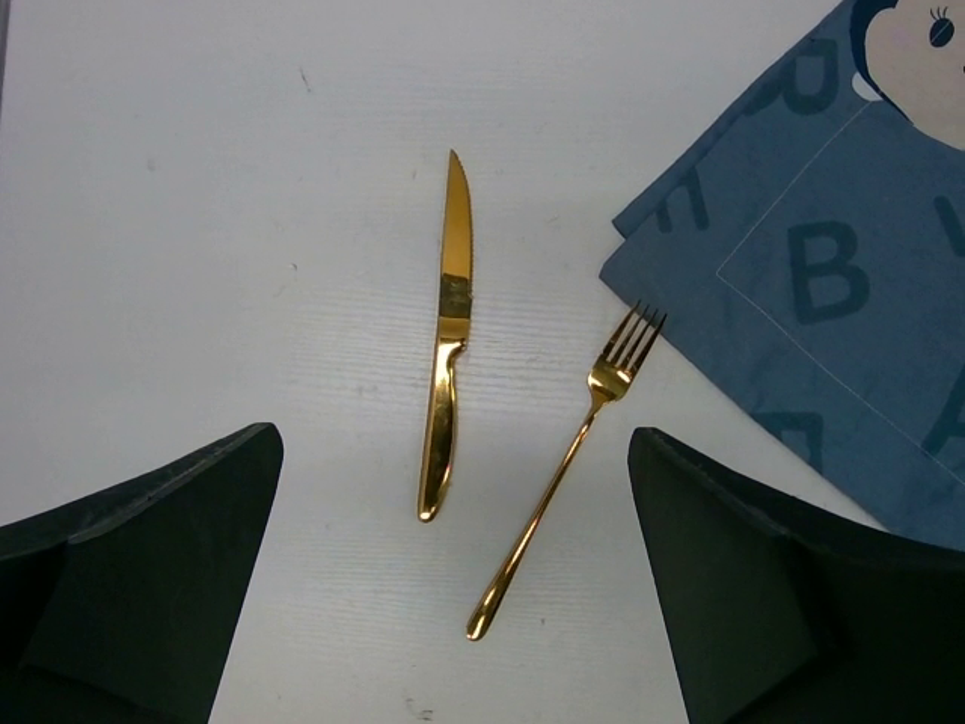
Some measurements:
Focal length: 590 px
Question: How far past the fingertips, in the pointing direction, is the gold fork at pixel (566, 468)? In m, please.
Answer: 0.089 m

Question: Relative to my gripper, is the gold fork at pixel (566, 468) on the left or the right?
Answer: right

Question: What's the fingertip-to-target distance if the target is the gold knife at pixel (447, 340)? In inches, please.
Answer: 7.7 in

